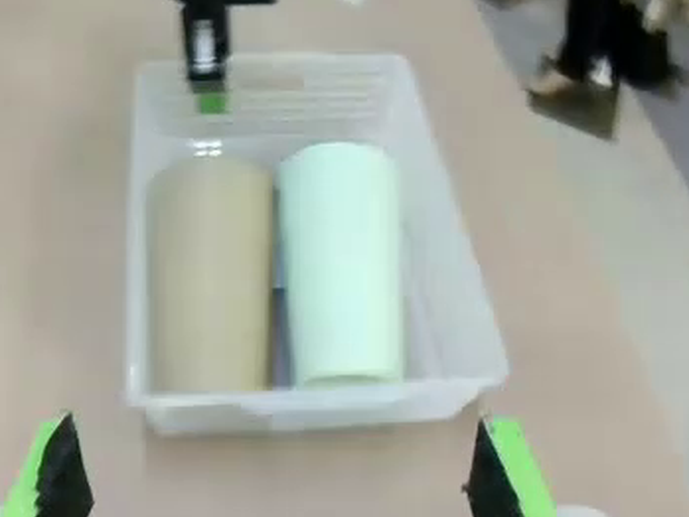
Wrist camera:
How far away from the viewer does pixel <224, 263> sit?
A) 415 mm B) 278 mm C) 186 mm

A)

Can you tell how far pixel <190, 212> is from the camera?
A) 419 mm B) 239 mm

A)

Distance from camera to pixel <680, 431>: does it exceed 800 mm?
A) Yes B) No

A)

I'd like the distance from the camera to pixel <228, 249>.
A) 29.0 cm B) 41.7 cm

B)

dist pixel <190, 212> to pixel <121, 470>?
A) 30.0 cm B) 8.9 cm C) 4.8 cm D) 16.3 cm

D)

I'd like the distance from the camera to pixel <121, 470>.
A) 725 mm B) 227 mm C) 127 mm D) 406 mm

D)

